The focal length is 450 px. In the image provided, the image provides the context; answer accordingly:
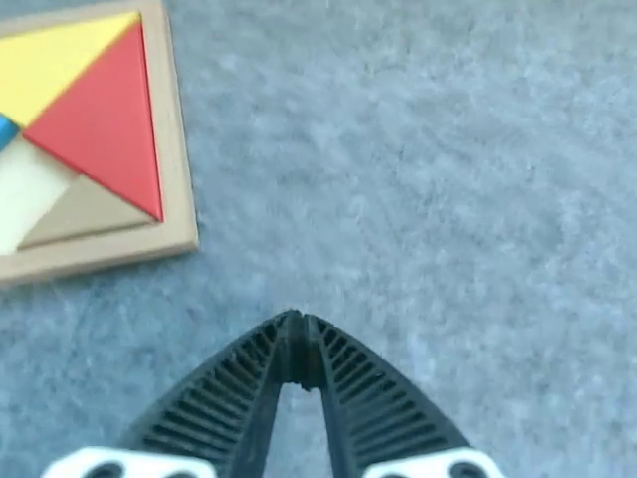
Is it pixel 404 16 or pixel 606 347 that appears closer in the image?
pixel 606 347

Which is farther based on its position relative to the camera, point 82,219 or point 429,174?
point 429,174

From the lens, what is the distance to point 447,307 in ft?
0.524

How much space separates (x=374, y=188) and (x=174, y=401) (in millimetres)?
112

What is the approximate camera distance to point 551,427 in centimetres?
14.7

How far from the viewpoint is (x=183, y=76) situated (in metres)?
0.191

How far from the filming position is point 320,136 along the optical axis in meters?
0.182

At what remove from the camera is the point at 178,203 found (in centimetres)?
16.2

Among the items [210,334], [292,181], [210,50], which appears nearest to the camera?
[210,334]

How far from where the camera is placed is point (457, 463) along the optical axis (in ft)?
0.253

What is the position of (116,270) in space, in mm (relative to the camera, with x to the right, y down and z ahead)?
(-77, 11, 162)

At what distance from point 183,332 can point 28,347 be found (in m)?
0.052

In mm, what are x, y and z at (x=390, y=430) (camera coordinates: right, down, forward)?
(11, 36, 84)

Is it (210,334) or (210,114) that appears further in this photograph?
(210,114)

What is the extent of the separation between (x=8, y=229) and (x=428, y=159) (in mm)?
158

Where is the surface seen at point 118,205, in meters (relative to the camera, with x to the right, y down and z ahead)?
(-0.075, -0.012, 0.159)

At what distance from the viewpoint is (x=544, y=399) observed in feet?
0.491

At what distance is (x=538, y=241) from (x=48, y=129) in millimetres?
188

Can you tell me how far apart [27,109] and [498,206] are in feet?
0.604

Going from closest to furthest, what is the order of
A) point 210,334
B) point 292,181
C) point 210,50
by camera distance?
point 210,334, point 292,181, point 210,50

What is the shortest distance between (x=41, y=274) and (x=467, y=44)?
193mm

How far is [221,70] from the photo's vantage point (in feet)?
0.631

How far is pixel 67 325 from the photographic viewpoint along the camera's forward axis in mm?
155
